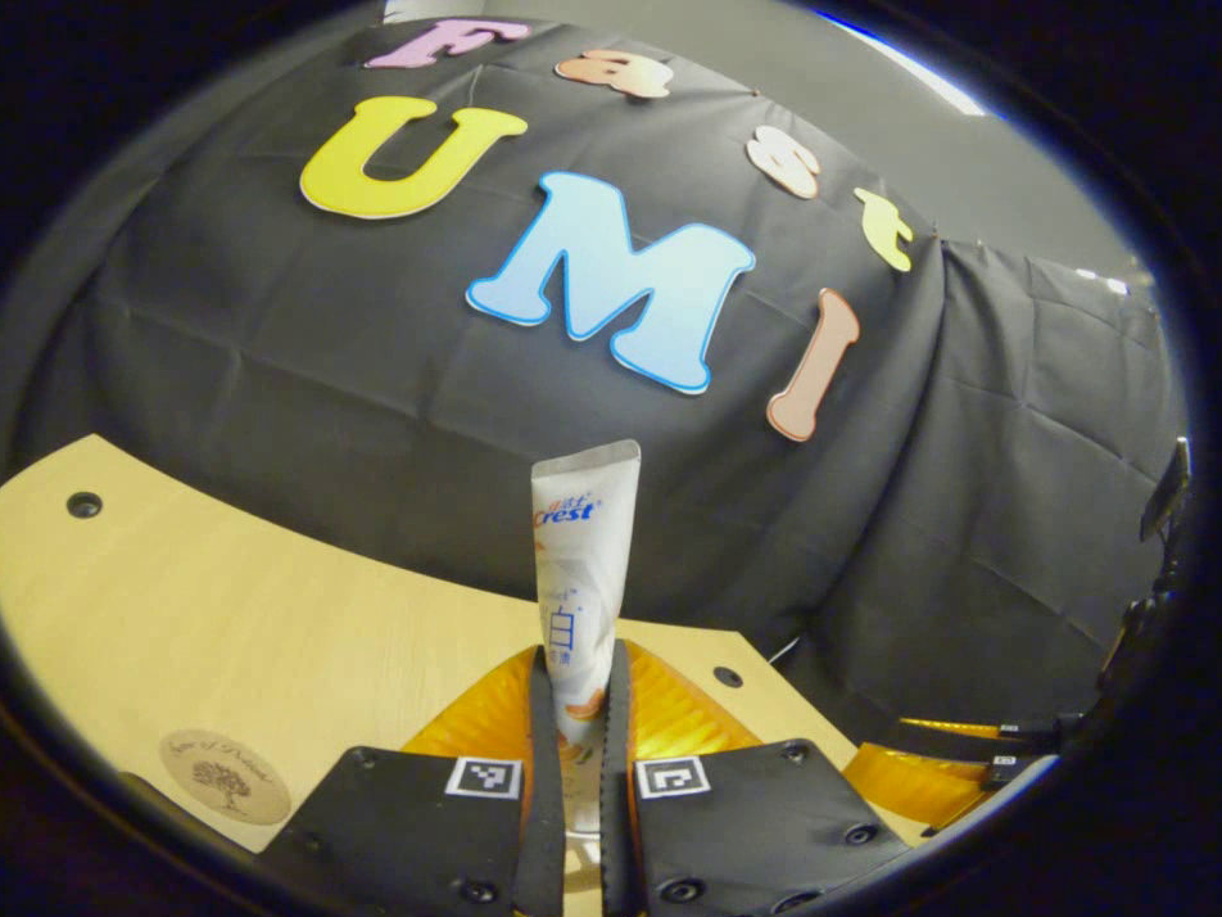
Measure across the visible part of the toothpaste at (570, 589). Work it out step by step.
True size ≈ 2.4 cm
Edge pixels: (537, 585), (622, 596)
Size in pixels = √((622 − 537)² + (596 − 585)²) = 86 px
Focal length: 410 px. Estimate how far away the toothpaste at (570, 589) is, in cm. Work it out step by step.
Distance from the camera = focal length × true size / size in pixels = 410 × 2.4 / 86 = 11.4 cm
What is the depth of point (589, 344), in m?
0.612
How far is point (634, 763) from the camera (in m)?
0.064
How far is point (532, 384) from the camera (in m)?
0.610
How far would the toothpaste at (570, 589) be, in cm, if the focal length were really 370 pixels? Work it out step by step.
Distance from the camera = focal length × true size / size in pixels = 370 × 2.4 / 86 = 10.3 cm
